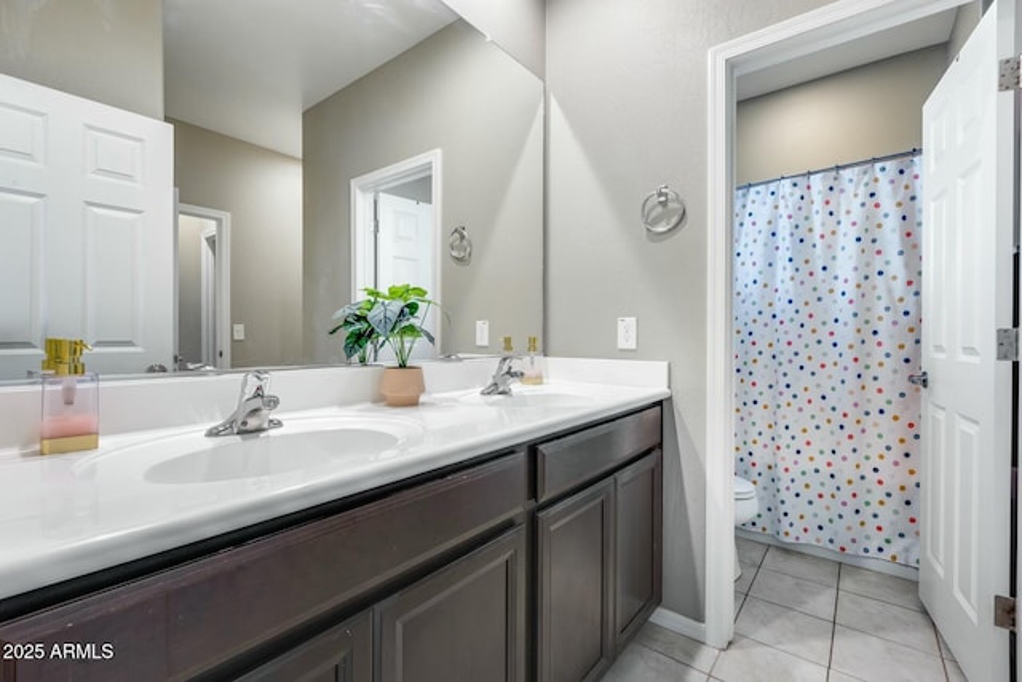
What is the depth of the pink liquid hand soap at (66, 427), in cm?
81.4
